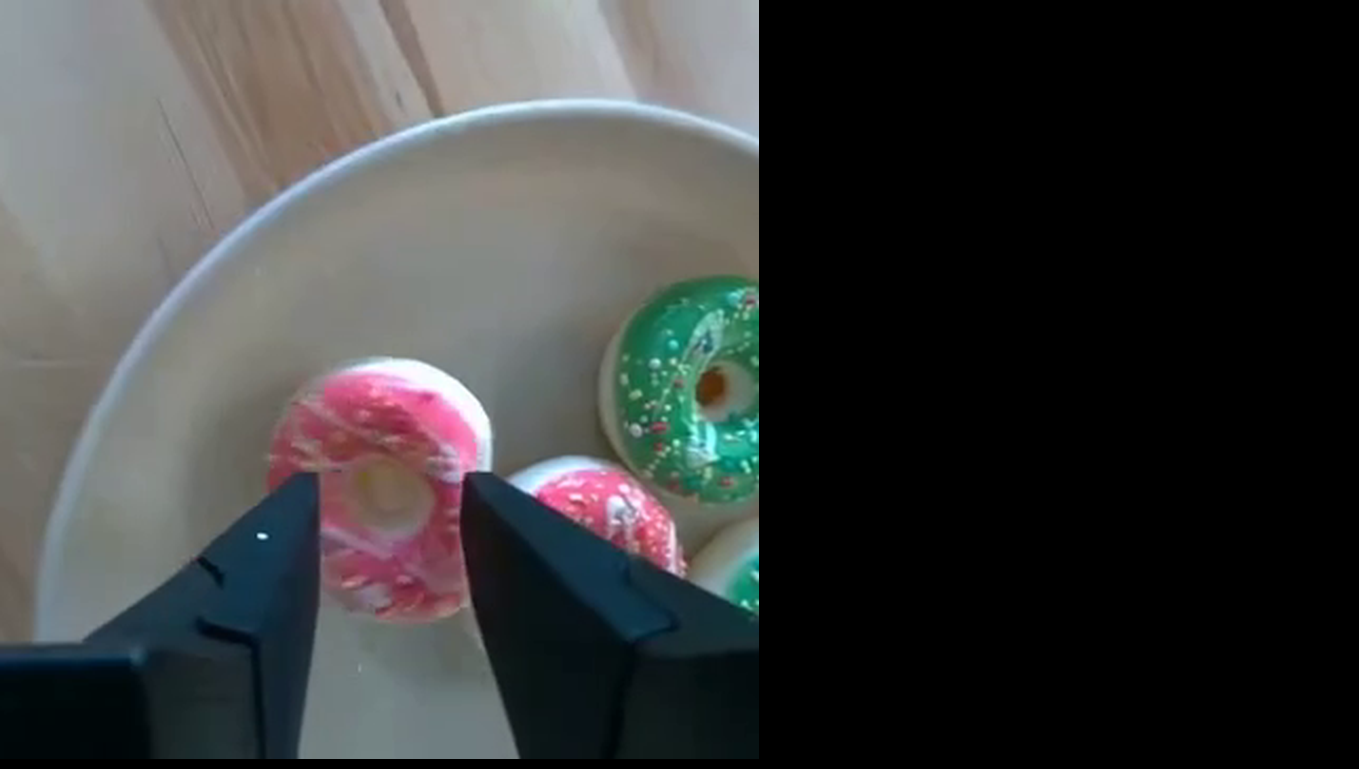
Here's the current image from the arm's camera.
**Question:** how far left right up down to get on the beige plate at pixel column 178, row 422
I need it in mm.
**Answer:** 41 mm left, 3 mm up

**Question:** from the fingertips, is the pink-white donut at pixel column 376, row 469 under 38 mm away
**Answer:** yes

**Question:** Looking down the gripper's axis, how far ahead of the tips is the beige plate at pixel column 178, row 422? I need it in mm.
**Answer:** approx. 22 mm

